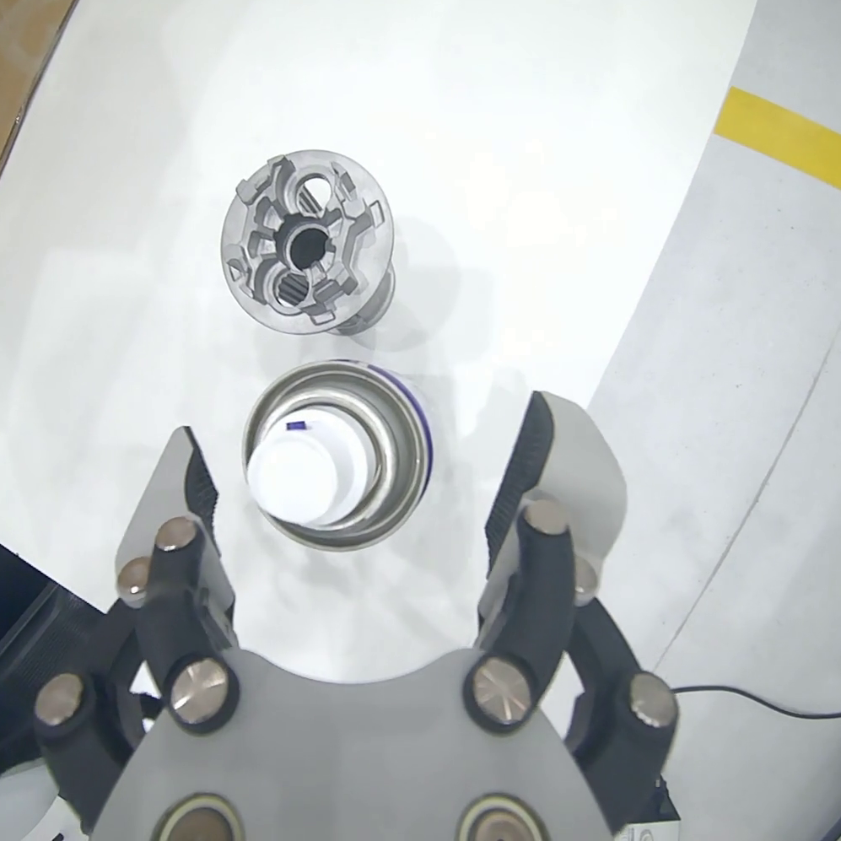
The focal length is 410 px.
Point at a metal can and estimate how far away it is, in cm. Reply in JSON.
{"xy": [295, 450], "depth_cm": 9.4}
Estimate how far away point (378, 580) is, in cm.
19.6
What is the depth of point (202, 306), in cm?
20.5
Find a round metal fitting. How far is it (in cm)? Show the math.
Location: (306, 229)
Edge pixels: (307, 150), (307, 333)
Span in pixels = 333 - 150 = 183 px
Actual span ~ 5.9 cm
Depth = focal length * actual span / span in pixels = 410 * 5.9 / 183 = 13.2 cm
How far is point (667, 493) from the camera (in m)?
0.721
